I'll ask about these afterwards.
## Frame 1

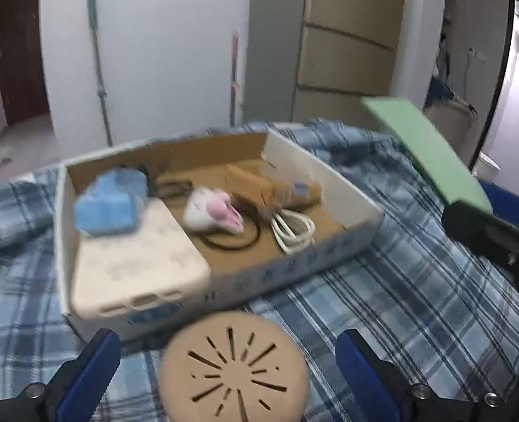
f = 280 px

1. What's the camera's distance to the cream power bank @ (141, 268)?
13.3 cm
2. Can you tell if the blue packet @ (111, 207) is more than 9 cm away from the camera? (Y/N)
Y
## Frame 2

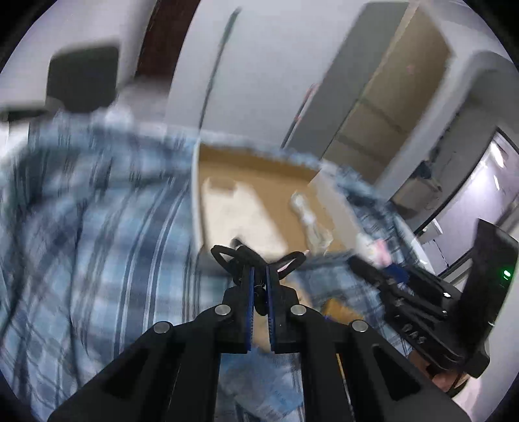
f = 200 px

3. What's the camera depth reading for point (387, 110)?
82.4 cm
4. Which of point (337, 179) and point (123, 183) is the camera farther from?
point (337, 179)
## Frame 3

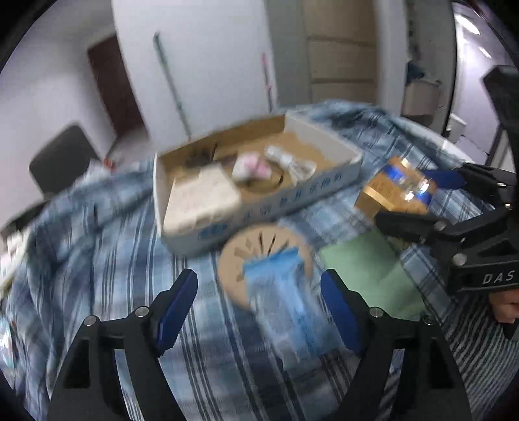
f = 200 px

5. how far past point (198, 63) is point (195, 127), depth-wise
29.2 cm
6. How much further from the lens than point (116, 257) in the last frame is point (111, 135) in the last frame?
257.6 cm
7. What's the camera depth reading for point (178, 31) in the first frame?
106.5 cm
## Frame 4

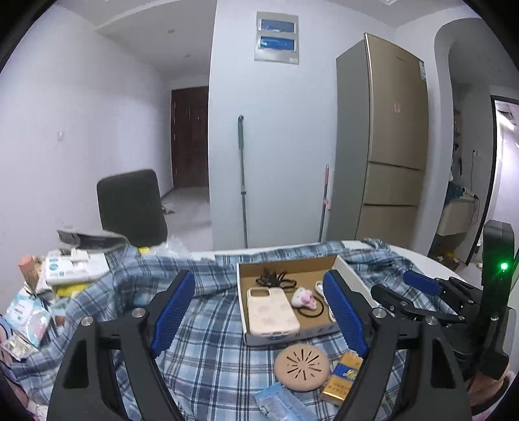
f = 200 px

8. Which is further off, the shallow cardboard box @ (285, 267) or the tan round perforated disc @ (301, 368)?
the shallow cardboard box
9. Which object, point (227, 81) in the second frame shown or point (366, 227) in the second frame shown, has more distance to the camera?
point (227, 81) in the second frame shown
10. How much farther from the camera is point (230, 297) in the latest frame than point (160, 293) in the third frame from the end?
21.4 cm
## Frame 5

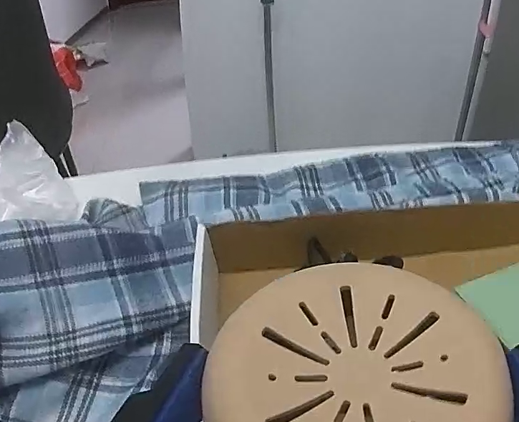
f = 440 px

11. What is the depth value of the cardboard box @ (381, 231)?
24.8 cm
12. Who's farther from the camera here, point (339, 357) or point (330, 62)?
point (330, 62)
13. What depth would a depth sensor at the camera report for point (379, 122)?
138.4 cm
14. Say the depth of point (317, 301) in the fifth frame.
11.7 cm
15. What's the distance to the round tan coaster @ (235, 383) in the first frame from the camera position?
12.3 cm
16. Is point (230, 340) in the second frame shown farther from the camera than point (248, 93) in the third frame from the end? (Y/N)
N
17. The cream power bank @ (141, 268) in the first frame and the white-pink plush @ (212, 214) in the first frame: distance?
9.3 cm
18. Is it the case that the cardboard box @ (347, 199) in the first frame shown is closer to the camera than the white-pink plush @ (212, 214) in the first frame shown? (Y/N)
N
